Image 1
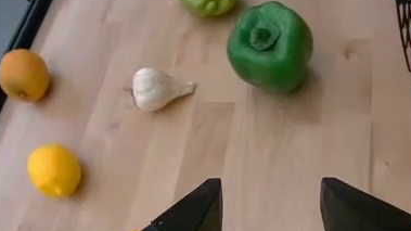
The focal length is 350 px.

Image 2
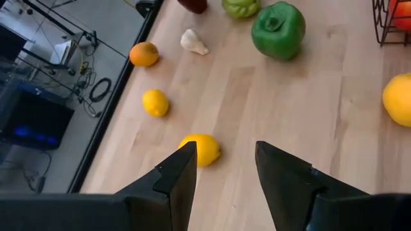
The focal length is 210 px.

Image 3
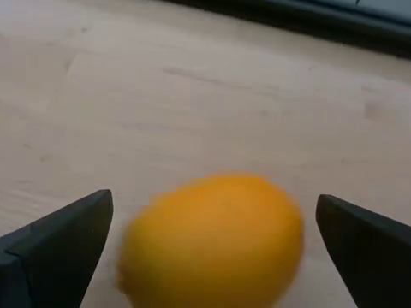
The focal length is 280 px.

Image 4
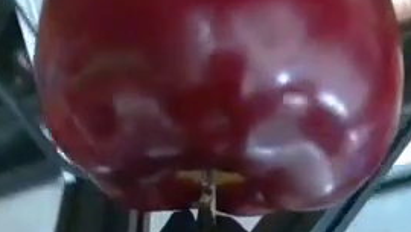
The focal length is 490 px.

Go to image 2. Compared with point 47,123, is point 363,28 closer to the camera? yep
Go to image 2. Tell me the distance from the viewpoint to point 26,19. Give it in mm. 2712 millimeters
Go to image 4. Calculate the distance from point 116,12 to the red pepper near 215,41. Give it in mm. 18 millimeters
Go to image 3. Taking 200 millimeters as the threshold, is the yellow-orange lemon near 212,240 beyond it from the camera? nope
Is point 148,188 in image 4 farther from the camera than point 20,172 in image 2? nope
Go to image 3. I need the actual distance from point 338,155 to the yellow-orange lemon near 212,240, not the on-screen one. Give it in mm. 108 millimeters
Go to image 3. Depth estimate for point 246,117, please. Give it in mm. 176 millimeters
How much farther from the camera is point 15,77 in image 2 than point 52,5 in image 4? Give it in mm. 2056 millimeters
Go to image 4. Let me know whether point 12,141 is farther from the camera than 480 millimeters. nope
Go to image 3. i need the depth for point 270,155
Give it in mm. 167 millimeters
